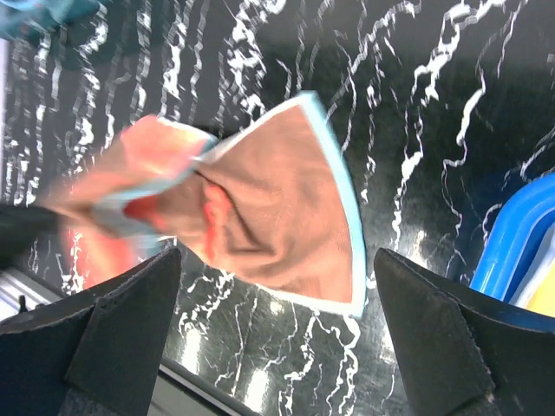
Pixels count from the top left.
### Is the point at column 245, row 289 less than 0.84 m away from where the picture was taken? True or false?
true

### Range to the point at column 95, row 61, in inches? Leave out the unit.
20

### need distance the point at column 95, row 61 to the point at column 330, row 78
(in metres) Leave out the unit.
0.37

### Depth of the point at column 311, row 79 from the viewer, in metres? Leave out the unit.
0.37

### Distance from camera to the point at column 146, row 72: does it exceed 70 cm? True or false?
false

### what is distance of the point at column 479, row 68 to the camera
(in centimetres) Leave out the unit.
30

